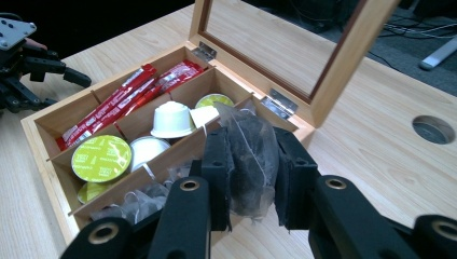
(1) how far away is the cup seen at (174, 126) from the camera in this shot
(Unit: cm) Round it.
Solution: 26 centimeters
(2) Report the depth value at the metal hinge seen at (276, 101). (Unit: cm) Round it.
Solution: 26 centimeters
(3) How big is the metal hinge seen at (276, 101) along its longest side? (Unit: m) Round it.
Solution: 0.04 meters
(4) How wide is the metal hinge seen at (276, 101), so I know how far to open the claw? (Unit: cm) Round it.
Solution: 2 centimeters
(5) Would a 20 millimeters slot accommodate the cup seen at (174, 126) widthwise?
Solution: no
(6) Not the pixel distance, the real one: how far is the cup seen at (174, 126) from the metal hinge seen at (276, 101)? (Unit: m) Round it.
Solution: 0.12 meters
